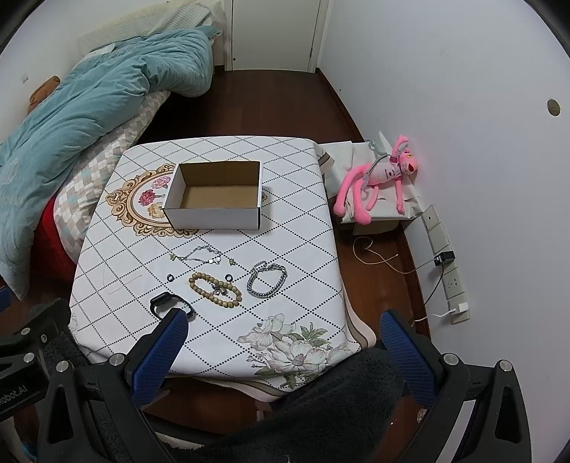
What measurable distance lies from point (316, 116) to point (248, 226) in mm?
1359

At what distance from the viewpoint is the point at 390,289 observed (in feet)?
2.847

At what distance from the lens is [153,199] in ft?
1.507

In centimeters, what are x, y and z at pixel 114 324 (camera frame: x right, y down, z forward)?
(-31.7, 16.6, 31.0)

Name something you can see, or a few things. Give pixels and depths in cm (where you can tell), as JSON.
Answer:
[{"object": "patterned table", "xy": [296, 223], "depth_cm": 46.0}, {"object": "black band", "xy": [170, 305]}, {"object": "pink plush toy", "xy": [378, 178], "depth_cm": 86.4}, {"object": "silver chain bracelet", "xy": [267, 279]}, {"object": "empty white cardboard box", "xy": [215, 197], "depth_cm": 47.2}, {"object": "thin silver necklace", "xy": [202, 255]}]

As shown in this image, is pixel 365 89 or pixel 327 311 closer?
pixel 327 311

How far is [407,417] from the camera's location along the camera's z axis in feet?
1.968

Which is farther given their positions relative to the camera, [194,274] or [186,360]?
[194,274]

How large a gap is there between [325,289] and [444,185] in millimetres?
615

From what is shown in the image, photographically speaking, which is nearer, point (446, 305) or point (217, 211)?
point (217, 211)

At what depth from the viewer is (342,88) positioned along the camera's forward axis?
1459 mm

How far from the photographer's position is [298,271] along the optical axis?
408 mm

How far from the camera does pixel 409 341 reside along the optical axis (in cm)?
7.6

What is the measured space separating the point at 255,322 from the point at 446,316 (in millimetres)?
703

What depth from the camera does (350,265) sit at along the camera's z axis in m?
0.909

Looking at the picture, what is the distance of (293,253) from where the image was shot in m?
0.425

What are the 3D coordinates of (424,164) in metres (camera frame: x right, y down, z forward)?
(0.540, -0.267, 0.744)

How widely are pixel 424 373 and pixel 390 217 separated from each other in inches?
33.26
